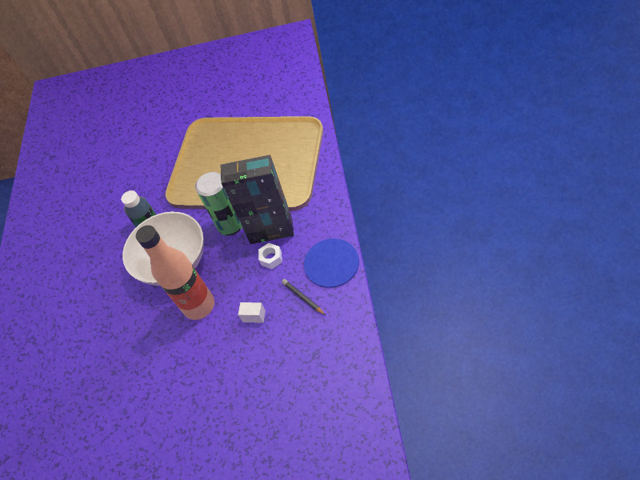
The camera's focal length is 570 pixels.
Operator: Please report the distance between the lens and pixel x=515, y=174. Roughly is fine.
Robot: about 1.81 m
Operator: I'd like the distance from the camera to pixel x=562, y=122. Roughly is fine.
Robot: about 1.89 m
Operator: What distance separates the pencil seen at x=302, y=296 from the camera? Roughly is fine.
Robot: about 0.98 m
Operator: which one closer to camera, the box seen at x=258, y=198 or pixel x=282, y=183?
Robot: the box seen at x=258, y=198
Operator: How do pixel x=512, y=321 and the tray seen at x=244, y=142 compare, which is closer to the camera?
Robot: the tray seen at x=244, y=142
